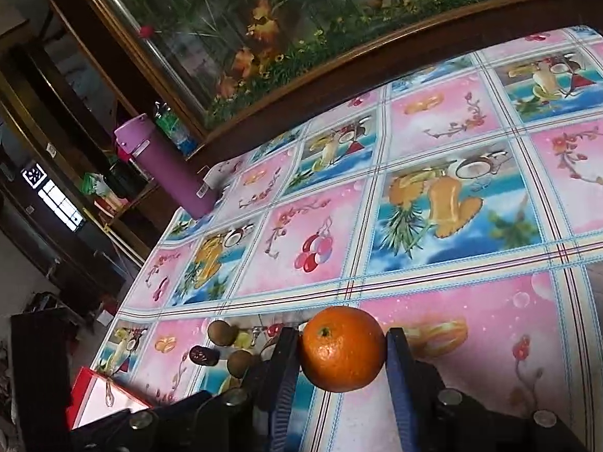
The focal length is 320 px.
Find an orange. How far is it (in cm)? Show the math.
Position in the image: (344, 342)
Edge pixels: (343, 306), (343, 392)
Apparent size = 392 - 306 = 86 px
Physical size ≈ 3.1 cm
Depth = focal length · physical size / apparent size = 320 · 3.1 / 86 = 11.5 cm
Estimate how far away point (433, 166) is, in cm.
27.8
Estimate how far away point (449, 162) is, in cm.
26.7
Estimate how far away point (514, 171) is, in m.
0.219
